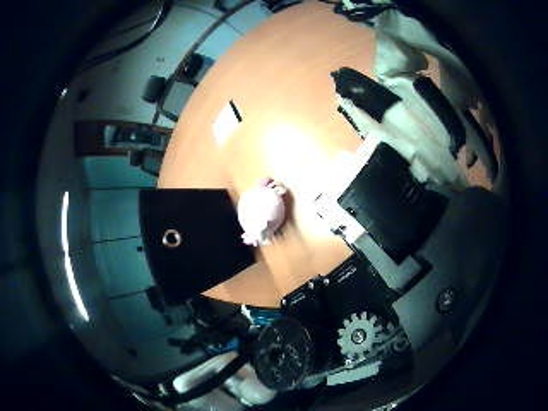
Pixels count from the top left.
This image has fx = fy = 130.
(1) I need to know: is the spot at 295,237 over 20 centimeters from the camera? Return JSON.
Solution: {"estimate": true}
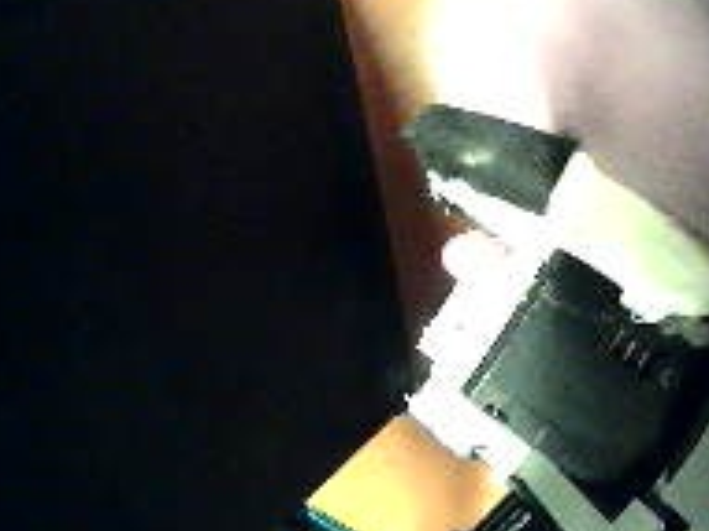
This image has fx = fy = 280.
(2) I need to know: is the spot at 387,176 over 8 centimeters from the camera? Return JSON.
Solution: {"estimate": true}
